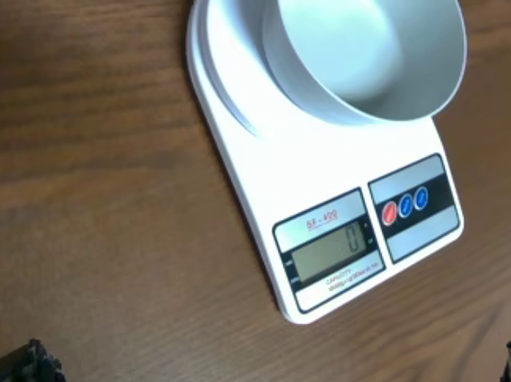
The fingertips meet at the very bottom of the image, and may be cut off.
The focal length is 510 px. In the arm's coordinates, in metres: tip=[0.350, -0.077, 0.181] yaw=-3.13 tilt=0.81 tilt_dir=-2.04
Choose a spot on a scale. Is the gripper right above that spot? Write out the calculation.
Scale: pixel (346, 191)
Where the gripper would land: (120, 344)
Offset right in the image ~ 0.123 m
Offset up in the image ~ 0.092 m
Image right, in the arm's axes = (cos(yaw), sin(yaw)) = (cos(-3.13), sin(-3.13)) = (-1.000, -0.012)
Image up, in the arm's axes = (-sin(yaw), cos(yaw)) = (0.012, -1.000)
Move = offset right * image right + offset up * image up = 0.123 * (-1.000, -0.012) + 0.092 * (0.012, -1.000) = (-0.122, -0.093) m
Goal = tip + move = (0.350, -0.077) + (-0.122, -0.093) = (0.228, -0.170) m
Distance to move = sqrt((-0.122)**2 + (-0.093)**2) = 0.153 m
Lined up (within 0.02 m)? 0.153 >= 0.02, so no
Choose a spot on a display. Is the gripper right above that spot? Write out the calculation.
Display: pixel (338, 246)
Where the gripper would land: (120, 344)
Offset right in the image ~ 0.121 m
Offset up in the image ~ 0.059 m
Image right, in the arm's axes = (cos(yaw), sin(yaw)) = (cos(-3.13), sin(-3.13)) = (-1.000, -0.012)
Image up, in the arm's axes = (-sin(yaw), cos(yaw)) = (0.012, -1.000)
Move = offset right * image right + offset up * image up = 0.121 * (-1.000, -0.012) + 0.059 * (0.012, -1.000) = (-0.120, -0.060) m
Goal = tip + move = (0.350, -0.077) + (-0.120, -0.060) = (0.230, -0.137) m
Distance to move = sqrt((-0.120)**2 + (-0.060)**2) = 0.134 m
Lined up (within 0.02 m)? 0.134 >= 0.02, so no
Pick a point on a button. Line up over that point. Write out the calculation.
Button: pixel (392, 206)
Where the gripper would land: (120, 344)
Offset right in the image ~ 0.160 m
Offset up in the image ~ 0.086 m
Image right, in the arm's axes = (cos(yaw), sin(yaw)) = (cos(-3.13), sin(-3.13)) = (-1.000, -0.012)
Image up, in the arm's axes = (-sin(yaw), cos(yaw)) = (0.012, -1.000)
Move = offset right * image right + offset up * image up = 0.160 * (-1.000, -0.012) + 0.086 * (0.012, -1.000) = (-0.159, -0.088) m
Goal = tip + move = (0.350, -0.077) + (-0.159, -0.088) = (0.191, -0.165) m
Distance to move = sqrt((-0.159)**2 + (-0.088)**2) = 0.182 m
Lined up before the move (within 0.02 m)? 0.182 >= 0.02, so no
